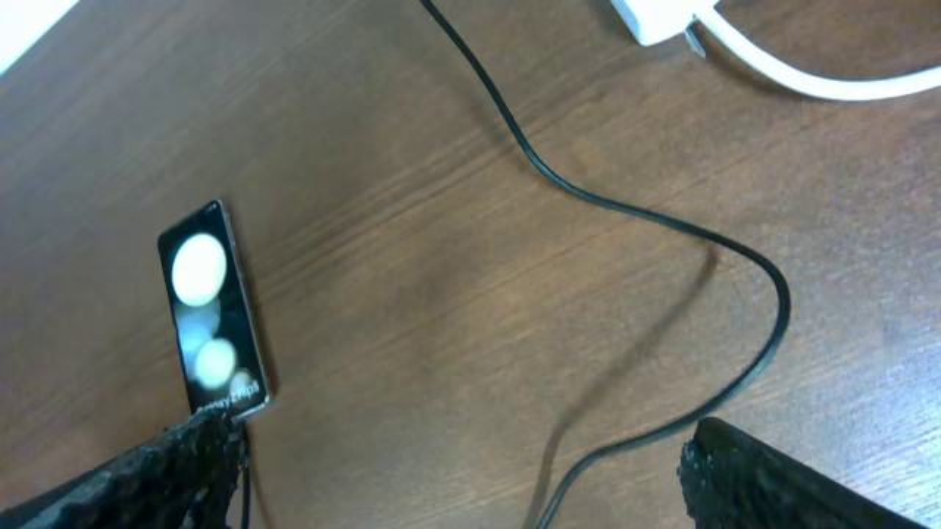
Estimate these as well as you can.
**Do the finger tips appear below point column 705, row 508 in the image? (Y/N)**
N

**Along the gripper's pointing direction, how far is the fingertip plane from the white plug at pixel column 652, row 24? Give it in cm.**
approximately 21.8 cm

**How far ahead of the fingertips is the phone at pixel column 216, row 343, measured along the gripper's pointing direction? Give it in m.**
approximately 0.218 m

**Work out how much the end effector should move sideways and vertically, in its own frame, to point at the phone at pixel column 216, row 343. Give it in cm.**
left: 18.4 cm and down: 12.6 cm

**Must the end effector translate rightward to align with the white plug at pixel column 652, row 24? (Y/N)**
Y

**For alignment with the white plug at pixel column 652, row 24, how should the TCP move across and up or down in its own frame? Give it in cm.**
right: 10.0 cm and up: 8.3 cm

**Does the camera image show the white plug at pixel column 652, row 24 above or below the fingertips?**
above

